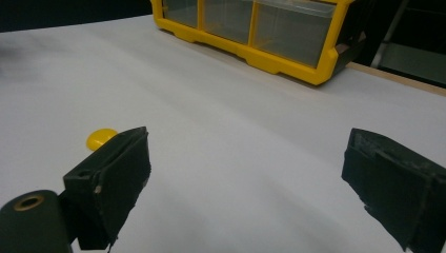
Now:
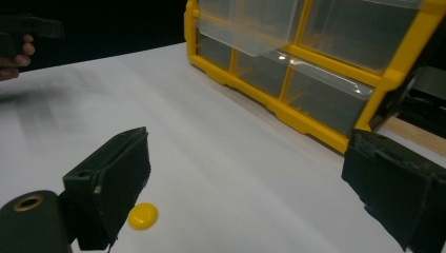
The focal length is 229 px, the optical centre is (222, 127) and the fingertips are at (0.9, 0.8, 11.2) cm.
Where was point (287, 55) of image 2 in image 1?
out of view
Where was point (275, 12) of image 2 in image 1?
out of view
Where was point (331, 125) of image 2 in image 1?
[300, 58]
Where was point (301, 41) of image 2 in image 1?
out of view
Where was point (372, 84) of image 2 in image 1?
[333, 1]
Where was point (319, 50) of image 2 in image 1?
out of view
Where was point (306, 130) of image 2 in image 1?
[277, 69]
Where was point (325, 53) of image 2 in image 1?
out of view
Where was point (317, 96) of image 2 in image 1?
[283, 30]
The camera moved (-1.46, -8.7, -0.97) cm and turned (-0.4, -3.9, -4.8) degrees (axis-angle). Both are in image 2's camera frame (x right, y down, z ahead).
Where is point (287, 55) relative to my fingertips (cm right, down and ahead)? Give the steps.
In image 1: out of view, so can't triangulate
Depth ≈ 33.2 cm
Right of the camera ≈ 9.6 cm
Down from the camera ≈ -10.4 cm
From the fingertips = (right, down, depth) - fingertips = (9.6, -10.4, 33.2) - (0.9, 0.8, 11.2) = (8.7, -11.2, 22.0) cm
Between the fingers? no
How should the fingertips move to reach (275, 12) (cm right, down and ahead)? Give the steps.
In image 1: out of view, so can't triangulate
Depth ≈ 29.0 cm
Right of the camera = (x - centre x) * depth / focal length = (275 - 222) * 29.0 / 229 = 6.7 cm
Down from the camera = (y - centre y) * depth / focal length = (12 - 127) * 29.0 / 229 = -14.6 cm
From the fingertips = (right, down, depth) - fingertips = (6.7, -14.6, 29.0) - (0.9, 0.8, 11.2) = (5.8, -15.4, 17.8) cm
Between the fingers? no
